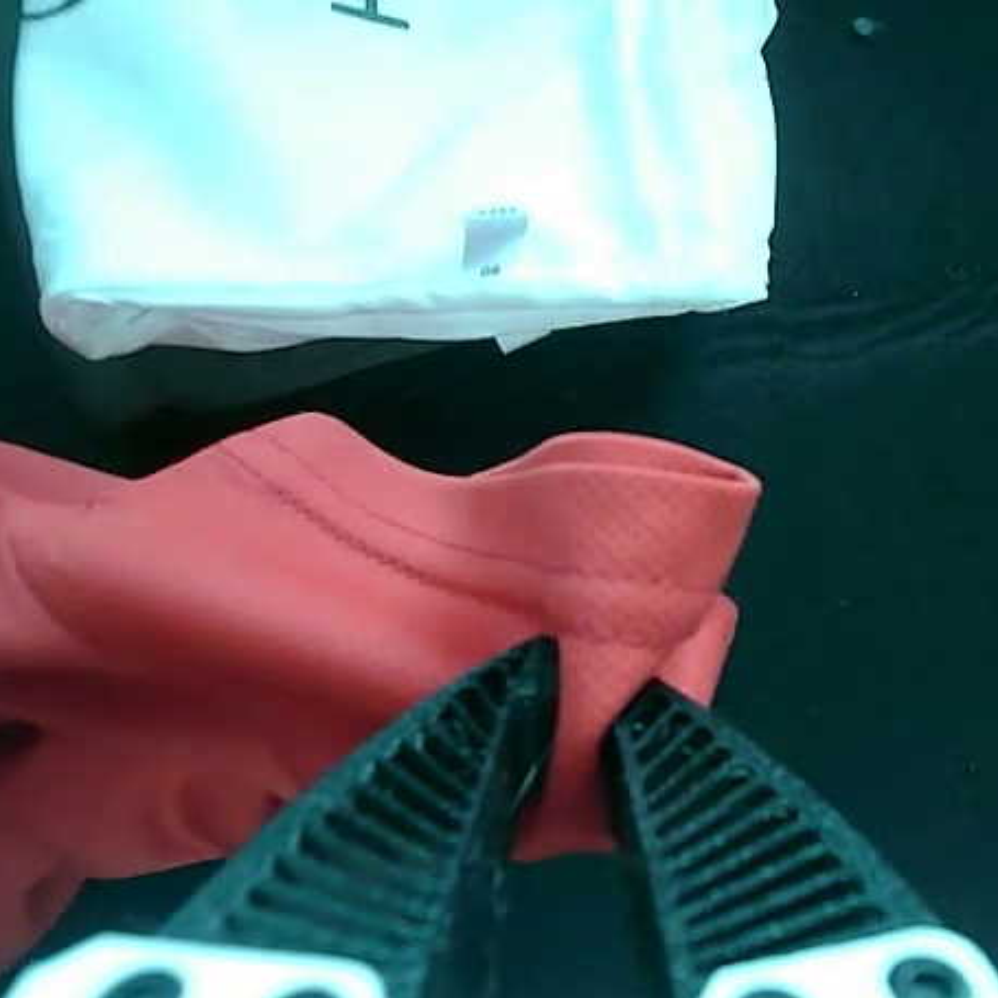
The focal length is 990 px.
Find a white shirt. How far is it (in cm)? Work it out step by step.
Pixel: (393, 152)
Edges: (18, 179), (775, 179)
Size in the image = 775 - 18 = 757 px
Physical size ≈ 16.5 cm
Depth = focal length · physical size / size in the image = 990 · 16.5 / 757 = 21.6 cm
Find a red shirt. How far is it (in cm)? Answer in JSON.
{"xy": [237, 595], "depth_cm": 14.5}
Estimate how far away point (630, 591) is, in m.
0.129
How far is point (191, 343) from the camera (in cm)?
20.7
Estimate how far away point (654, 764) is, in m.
0.111
